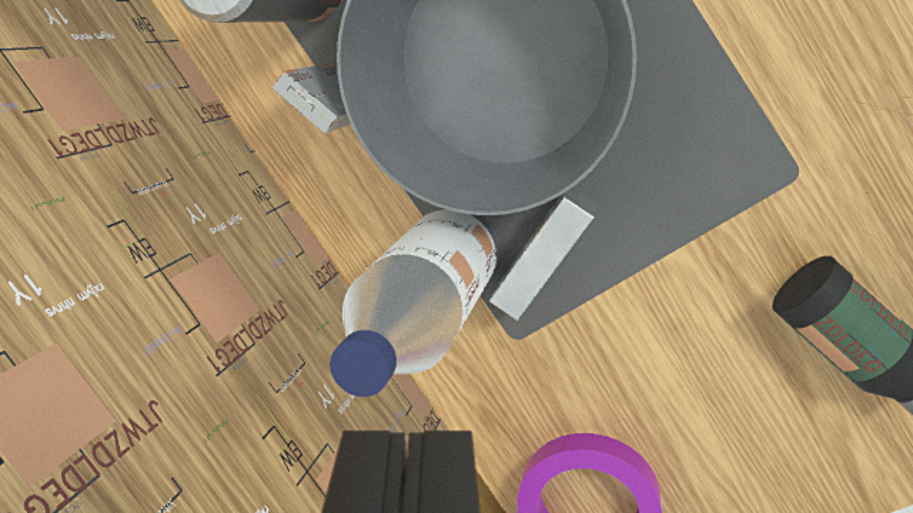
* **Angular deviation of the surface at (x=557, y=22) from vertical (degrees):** 90
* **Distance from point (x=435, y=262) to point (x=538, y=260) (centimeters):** 9.6
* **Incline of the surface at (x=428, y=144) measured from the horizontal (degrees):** 71
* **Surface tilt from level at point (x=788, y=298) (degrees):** 90
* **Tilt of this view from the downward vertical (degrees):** 22
